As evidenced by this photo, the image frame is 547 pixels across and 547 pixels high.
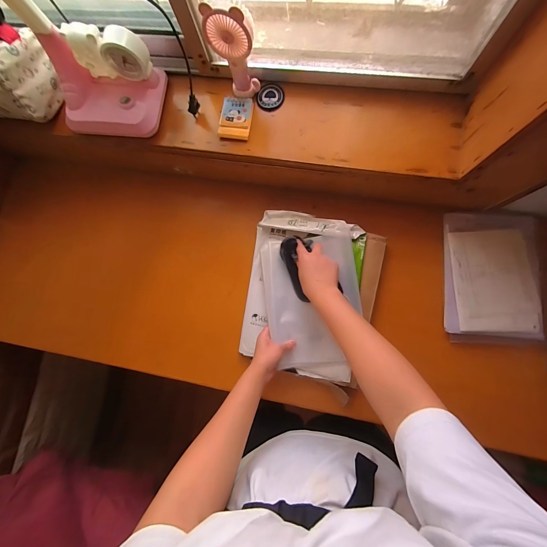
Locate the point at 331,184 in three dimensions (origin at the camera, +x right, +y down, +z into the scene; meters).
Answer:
(0.127, -0.196, 0.592)

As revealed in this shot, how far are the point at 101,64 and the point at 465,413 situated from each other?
100.9 cm

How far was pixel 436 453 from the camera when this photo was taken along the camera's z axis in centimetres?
25.5

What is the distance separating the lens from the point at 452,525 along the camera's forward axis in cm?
21.3

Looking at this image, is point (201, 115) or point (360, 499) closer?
point (360, 499)

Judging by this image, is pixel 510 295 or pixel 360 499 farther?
pixel 510 295

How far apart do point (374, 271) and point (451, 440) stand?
0.37 meters

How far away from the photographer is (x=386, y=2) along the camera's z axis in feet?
1.94

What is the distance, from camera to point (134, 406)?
131.4 cm

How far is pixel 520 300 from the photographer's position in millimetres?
555

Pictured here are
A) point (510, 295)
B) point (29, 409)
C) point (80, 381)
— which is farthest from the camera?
point (80, 381)

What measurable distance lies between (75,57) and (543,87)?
0.75 m

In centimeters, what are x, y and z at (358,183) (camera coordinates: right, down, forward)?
(17.6, -18.6, 55.7)

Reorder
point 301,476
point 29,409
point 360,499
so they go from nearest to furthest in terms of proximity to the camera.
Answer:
point 360,499 < point 301,476 < point 29,409

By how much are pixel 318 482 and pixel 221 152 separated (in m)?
0.59

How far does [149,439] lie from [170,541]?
1.27 metres

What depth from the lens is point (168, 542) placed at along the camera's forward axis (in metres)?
0.25

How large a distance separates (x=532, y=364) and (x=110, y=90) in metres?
1.01

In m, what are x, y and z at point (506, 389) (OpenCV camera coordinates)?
(0.475, 0.237, 0.551)

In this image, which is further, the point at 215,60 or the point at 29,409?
the point at 29,409

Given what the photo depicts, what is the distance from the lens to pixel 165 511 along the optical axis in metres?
0.30

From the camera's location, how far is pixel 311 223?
607mm

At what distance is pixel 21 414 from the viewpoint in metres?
0.90
